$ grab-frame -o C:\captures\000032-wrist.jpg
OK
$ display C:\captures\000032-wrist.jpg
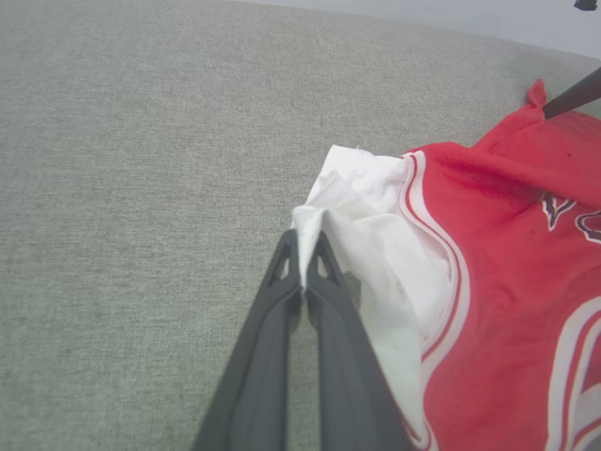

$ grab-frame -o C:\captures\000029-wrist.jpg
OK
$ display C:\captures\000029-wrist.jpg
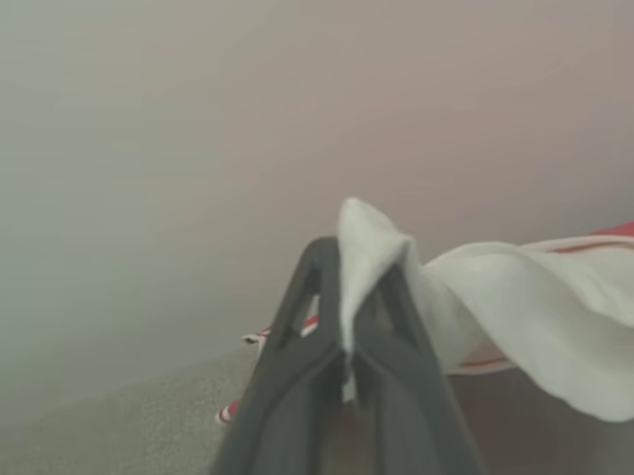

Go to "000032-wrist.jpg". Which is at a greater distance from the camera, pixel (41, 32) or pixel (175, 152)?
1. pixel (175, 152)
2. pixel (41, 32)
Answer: 2
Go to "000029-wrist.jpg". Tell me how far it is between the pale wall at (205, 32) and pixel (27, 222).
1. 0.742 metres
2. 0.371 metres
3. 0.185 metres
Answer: 3
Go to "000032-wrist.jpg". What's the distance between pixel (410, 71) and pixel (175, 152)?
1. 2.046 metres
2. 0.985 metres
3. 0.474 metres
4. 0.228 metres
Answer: 4
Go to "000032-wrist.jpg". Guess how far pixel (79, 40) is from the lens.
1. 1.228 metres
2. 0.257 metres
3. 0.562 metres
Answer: 2
